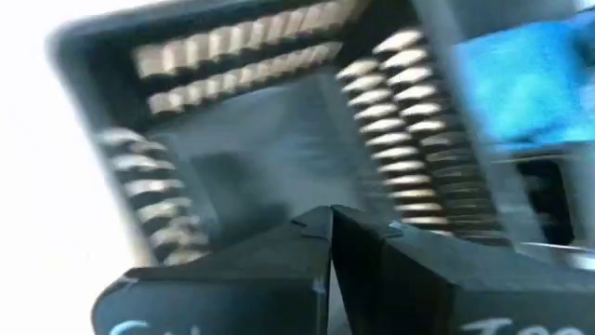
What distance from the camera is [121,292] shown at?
35 mm

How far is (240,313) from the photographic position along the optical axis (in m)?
0.036

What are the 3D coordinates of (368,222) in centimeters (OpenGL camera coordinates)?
(1.7, -1.3, -7.7)

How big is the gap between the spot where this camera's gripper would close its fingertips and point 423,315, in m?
0.069

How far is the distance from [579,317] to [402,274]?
0.023m

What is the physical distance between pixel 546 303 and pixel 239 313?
1.43 inches

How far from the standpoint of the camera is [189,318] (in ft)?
0.120

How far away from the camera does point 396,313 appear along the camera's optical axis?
0.050m

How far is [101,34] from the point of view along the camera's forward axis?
4.55 inches

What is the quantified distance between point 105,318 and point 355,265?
5.3cm

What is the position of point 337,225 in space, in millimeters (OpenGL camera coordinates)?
(11, -16, -90)

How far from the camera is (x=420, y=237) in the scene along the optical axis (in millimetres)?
62

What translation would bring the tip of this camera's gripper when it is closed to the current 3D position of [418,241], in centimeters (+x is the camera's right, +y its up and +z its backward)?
(1.4, 0.5, 5.0)

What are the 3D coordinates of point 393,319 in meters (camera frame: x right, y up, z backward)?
(0.016, -0.025, -0.051)

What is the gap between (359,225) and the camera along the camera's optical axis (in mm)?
76

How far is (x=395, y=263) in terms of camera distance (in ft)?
0.185

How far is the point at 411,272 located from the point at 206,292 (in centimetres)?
3.3

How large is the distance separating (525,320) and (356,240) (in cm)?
4.3

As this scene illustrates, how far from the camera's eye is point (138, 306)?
1.41 inches
